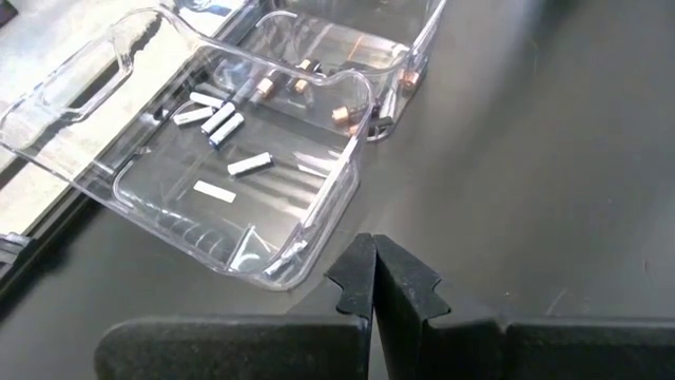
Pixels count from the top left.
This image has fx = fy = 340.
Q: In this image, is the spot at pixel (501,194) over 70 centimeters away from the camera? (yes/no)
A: no
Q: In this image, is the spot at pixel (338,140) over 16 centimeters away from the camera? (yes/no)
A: yes
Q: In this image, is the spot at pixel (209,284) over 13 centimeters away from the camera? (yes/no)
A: yes
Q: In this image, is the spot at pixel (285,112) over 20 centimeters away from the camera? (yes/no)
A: yes
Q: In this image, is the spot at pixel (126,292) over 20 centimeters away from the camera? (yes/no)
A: yes
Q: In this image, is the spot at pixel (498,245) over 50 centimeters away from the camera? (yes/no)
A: no
